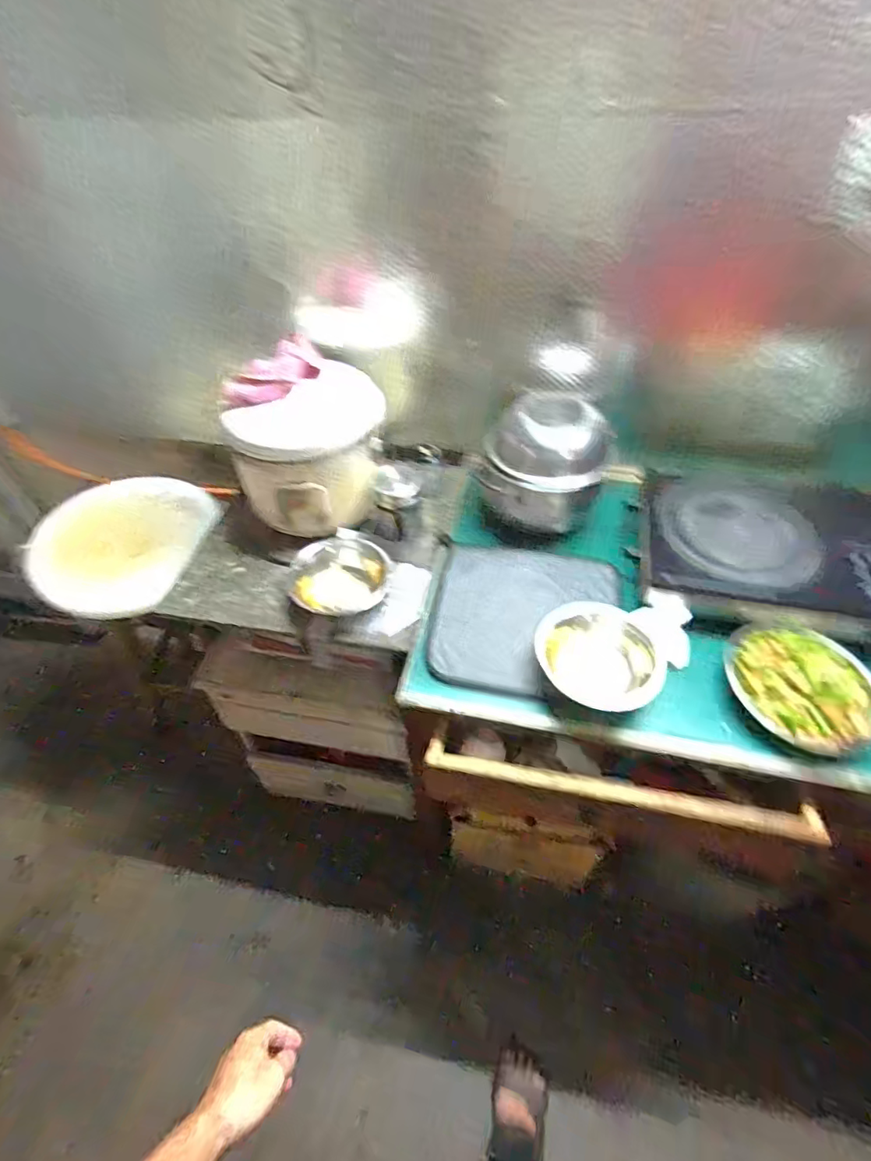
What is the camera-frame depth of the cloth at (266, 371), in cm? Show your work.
Opposite edges: (223, 406), (316, 349)
True span across the line of sight: about 17.6 cm
Span in the image = sqrt((316 - 223)^2 + (406 - 349)^2) = 109 px
Focal length: about 560 px
Depth = focal length * true span / span in the image = 560 * 17.6 / 109 = 90.4 cm
